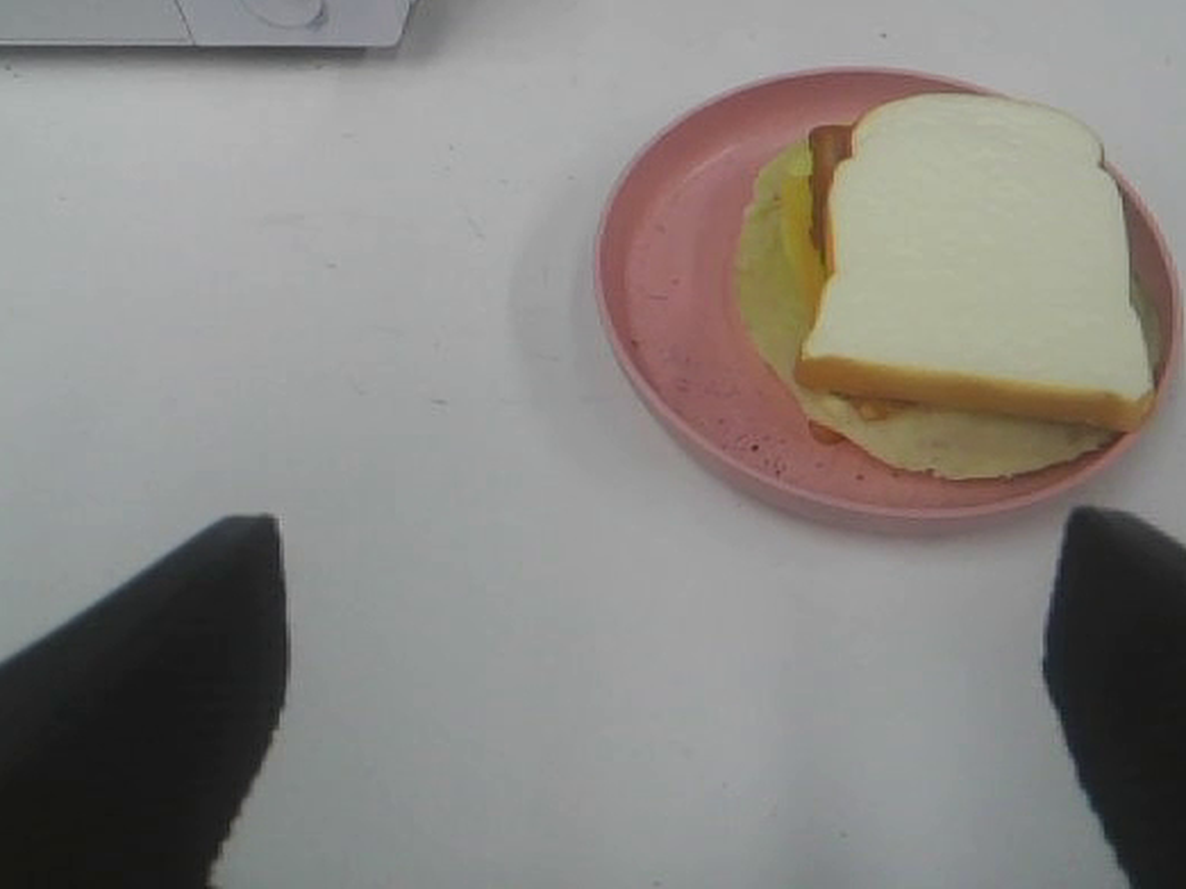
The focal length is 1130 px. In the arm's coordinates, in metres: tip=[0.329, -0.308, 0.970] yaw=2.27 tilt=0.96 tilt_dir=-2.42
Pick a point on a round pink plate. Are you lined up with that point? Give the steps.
Round pink plate: at (680, 285)
Spot straight below the gripper: below the image
Error right in the image ≈ 0.006 m
Error up in the image ≈ 0.211 m
Image right, in the arm's axes = (cos(yaw), sin(yaw)) = (cos(2.27), sin(2.27)) = (-0.644, 0.765)
Image up, in the arm's axes = (-sin(yaw), cos(yaw)) = (-0.765, -0.644)
Move = error right × image right + error up × image up = 0.006 × (-0.644, 0.765) + 0.211 × (-0.765, -0.644) = (-0.165, -0.131) m
Target = tip + move = (0.329, -0.308) + (-0.165, -0.131) = (0.164, -0.439) m
Length of the move = √((-0.165)² + (-0.131)²) = 0.211 m
Lined up (within 0.02 m)? 0.211 ≥ 0.02, so no
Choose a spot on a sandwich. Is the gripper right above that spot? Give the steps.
Sandwich: at (975, 276)
Spot straight below the gripper: below the image
Error right in the image ≈ 0.105 m
Error up in the image ≈ 0.178 m
Image right, in the arm's axes = (cos(yaw), sin(yaw)) = (cos(2.27), sin(2.27)) = (-0.644, 0.765)
Image up, in the arm's axes = (-sin(yaw), cos(yaw)) = (-0.765, -0.644)
Move = error right × image right + error up × image up = 0.105 × (-0.644, 0.765) + 0.178 × (-0.765, -0.644) = (-0.204, -0.034) m
Target = tip + move = (0.329, -0.308) + (-0.204, -0.034) = (0.125, -0.342) m
Length of the move = √((-0.204)² + (-0.034)²) = 0.207 m
Lined up (within 0.02 m)? 0.207 ≥ 0.02, so no
